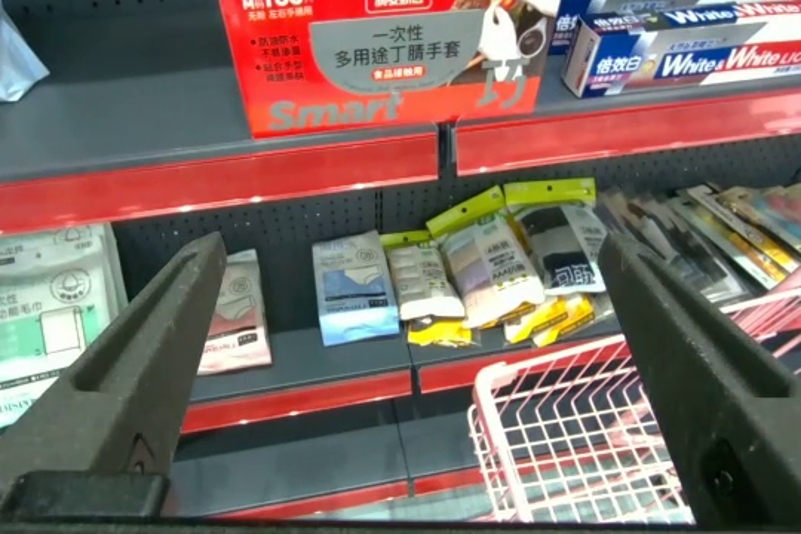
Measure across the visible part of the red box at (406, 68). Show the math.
Real size ≈ 22.4 cm
Edge pixels: (236, 68), (542, 68)
Apparent size = 542 − 236 = 306 px
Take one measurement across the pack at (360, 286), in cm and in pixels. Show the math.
Real size ≈ 11.1 cm
Edge pixels: (317, 294), (388, 281)
Apparent size = √((388 − 317)² + (294 − 281)²) = 72 px
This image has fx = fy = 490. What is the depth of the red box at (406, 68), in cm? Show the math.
Distance = focal length × real size ÷ apparent size = 490 × 22.4 ÷ 306 = 35.9 cm
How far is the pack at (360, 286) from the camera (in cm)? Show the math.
Distance = focal length × real size ÷ apparent size = 490 × 11.1 ÷ 72 = 75.5 cm
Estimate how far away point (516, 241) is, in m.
0.777
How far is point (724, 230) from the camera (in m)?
0.888
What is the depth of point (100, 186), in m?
0.369
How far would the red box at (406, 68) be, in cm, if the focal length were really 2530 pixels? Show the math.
Distance = focal length × real size ÷ apparent size = 2530 × 22.4 ÷ 306 = 185.2 cm
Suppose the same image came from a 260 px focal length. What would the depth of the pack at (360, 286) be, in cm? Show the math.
Distance = focal length × real size ÷ apparent size = 260 × 11.1 ÷ 72 = 40.1 cm
